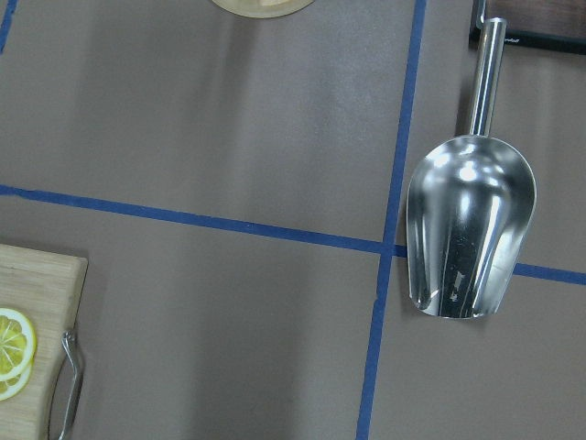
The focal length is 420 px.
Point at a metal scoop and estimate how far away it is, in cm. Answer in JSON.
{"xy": [470, 228], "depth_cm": 32.8}
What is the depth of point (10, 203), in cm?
39.2
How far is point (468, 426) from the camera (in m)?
0.344
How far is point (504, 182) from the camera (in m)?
0.325
